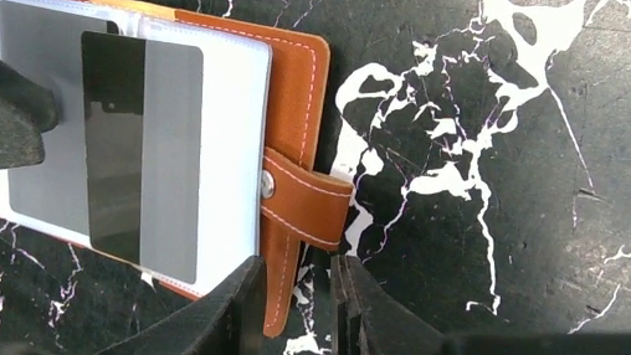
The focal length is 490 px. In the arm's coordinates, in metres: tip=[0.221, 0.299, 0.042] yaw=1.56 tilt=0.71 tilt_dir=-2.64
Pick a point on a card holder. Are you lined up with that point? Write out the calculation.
Card holder: pixel (304, 204)
Where the gripper would land if lowered straight down: (311, 252)
Gap right in the picture ≈ -0.002 m
Gap up in the picture ≈ 0.016 m
Picture right, in the arm's axes = (cos(yaw), sin(yaw)) = (cos(1.56), sin(1.56)) = (0.011, 1.000)
Picture up, in the arm's axes = (-sin(yaw), cos(yaw)) = (-1.000, 0.011)
Move = gap right × picture right + gap up × picture up = -0.002 × (0.011, 1.000) + 0.016 × (-1.000, 0.011) = (-0.016, -0.002) m
Target = tip + move = (0.221, 0.299) + (-0.016, -0.002) = (0.205, 0.297) m
Distance to move = √((-0.016)² + (-0.002)²) = 0.016 m
Lined up (within 0.02 m)? 0.016 < 0.02, so yes
